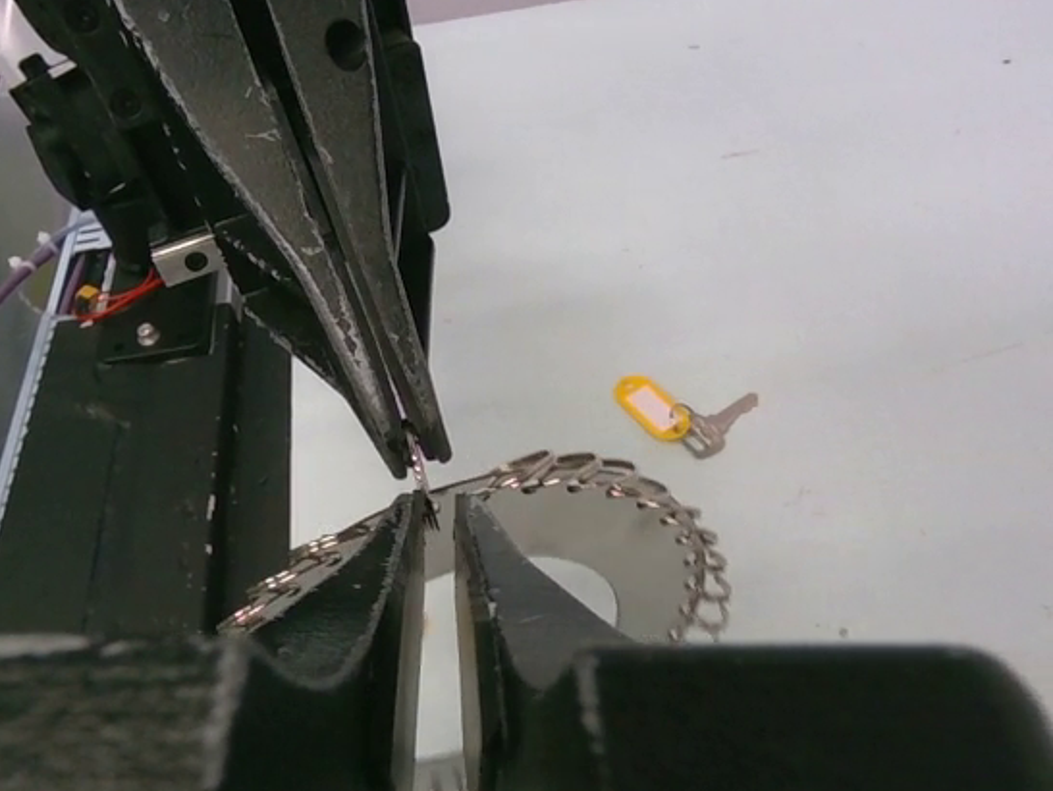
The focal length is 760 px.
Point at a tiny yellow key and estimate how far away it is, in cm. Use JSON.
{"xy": [652, 408], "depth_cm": 40.0}
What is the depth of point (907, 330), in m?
0.418
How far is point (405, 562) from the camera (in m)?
0.106
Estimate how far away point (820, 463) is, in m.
0.376
